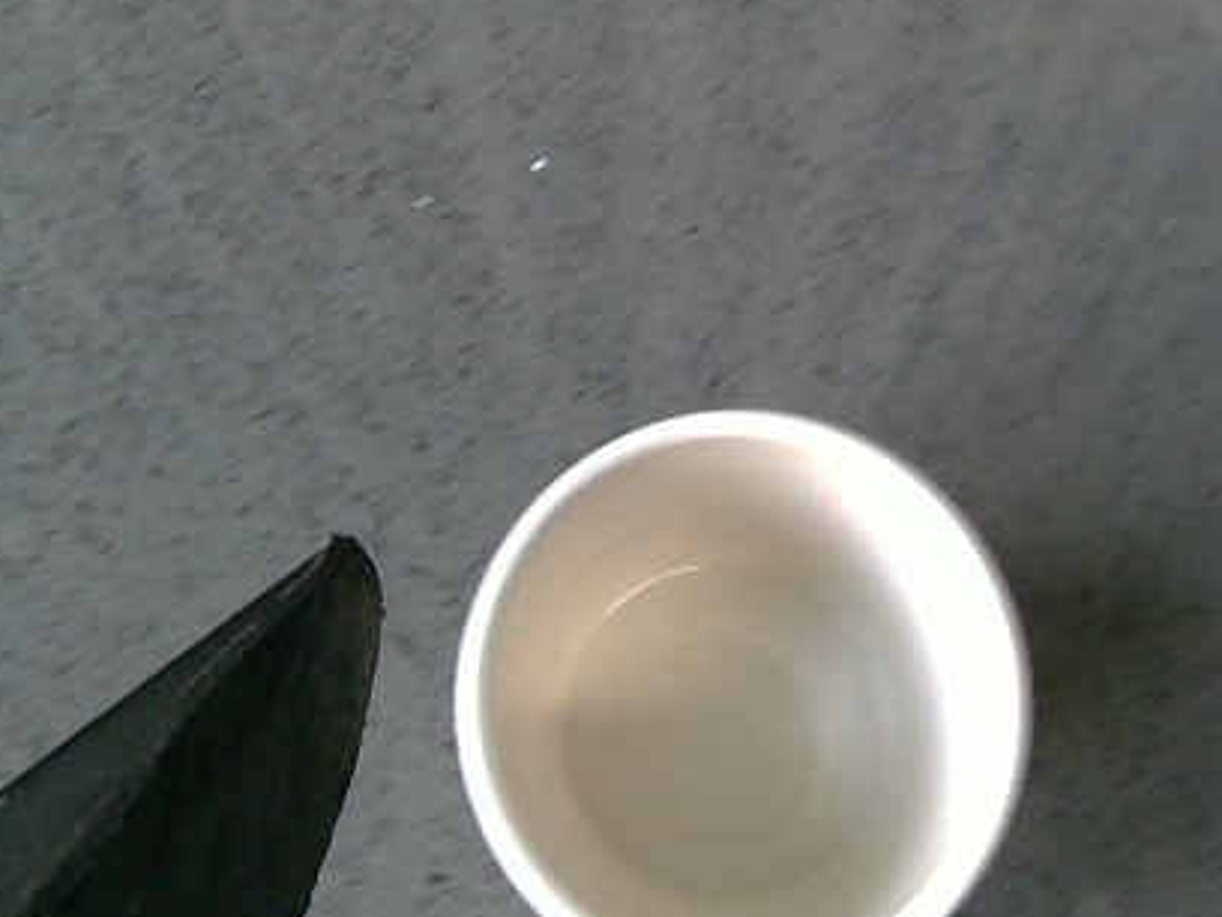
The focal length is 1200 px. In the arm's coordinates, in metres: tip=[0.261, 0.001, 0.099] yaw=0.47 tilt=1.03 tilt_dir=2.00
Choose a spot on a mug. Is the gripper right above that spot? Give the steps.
Mug: at (741, 687)
Where the gripper would land: (707, 835)
Gap right in the picture: about 0.007 m
Gap up in the picture: about 0.032 m
Picture right, in the arm's axes = (cos(yaw), sin(yaw)) = (cos(0.47), sin(0.47)) = (0.892, 0.453)
Picture up, in the arm's axes = (-sin(yaw), cos(yaw)) = (-0.453, 0.892)
Move = gap right * picture right + gap up * picture up = 0.007 * (0.892, 0.453) + 0.032 * (-0.453, 0.892) = (-0.008, 0.032) m
Target = tip + move = (0.261, 0.001) + (-0.008, 0.032) = (0.253, 0.033) m
Distance to move = sqrt((-0.008)^2 + 0.032^2) = 0.033 m
Lined up (within 0.02 m)? 0.033 >= 0.02, so no
